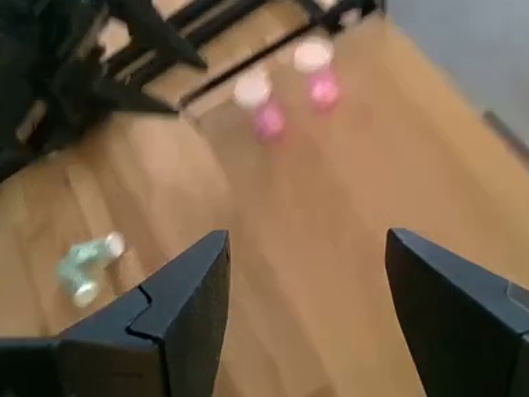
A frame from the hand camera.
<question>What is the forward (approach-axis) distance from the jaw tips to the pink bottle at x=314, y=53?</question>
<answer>Approximately 238 mm.</answer>
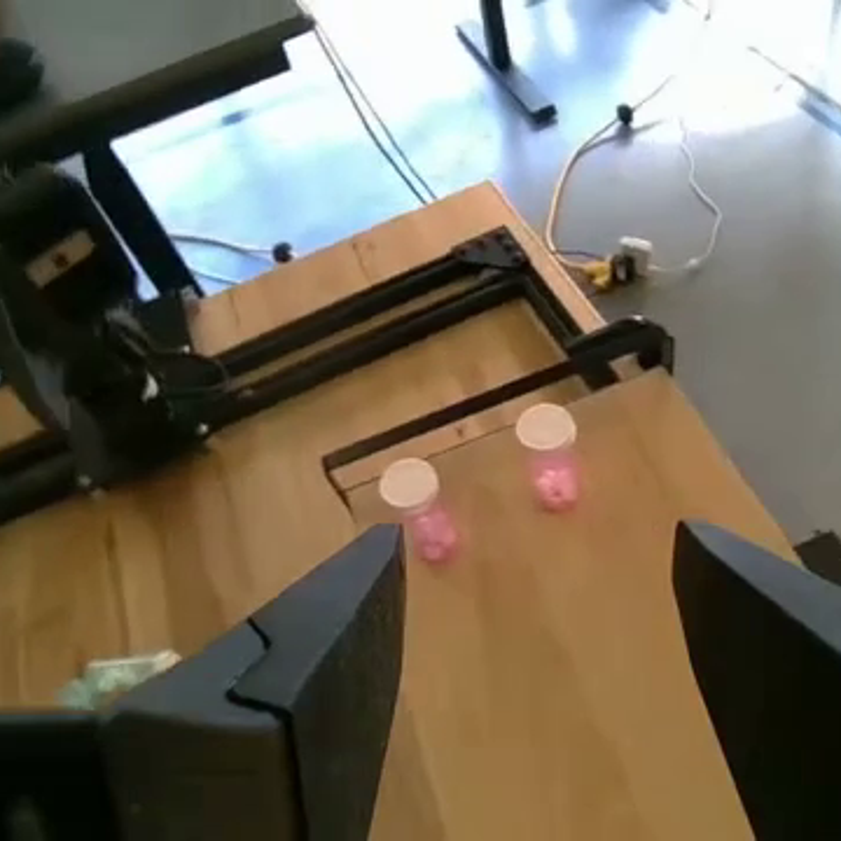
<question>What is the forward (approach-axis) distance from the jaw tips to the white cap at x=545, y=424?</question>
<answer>Approximately 235 mm.</answer>
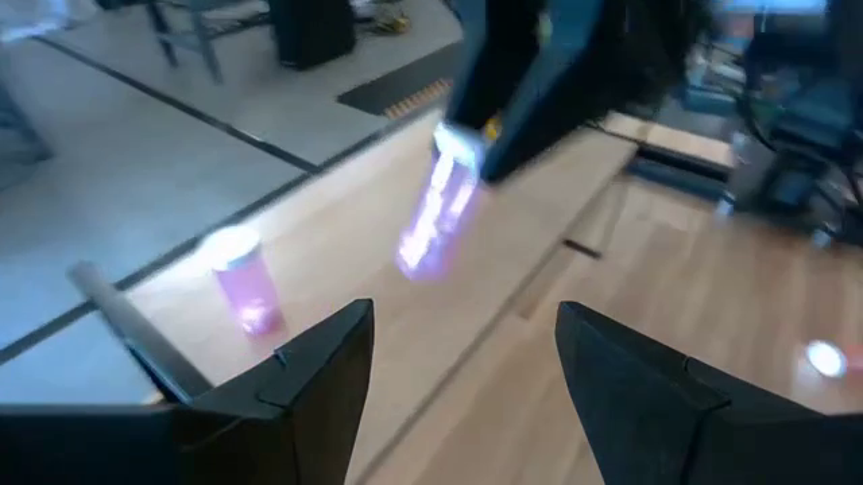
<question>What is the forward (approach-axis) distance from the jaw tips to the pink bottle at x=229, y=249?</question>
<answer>Approximately 103 mm.</answer>
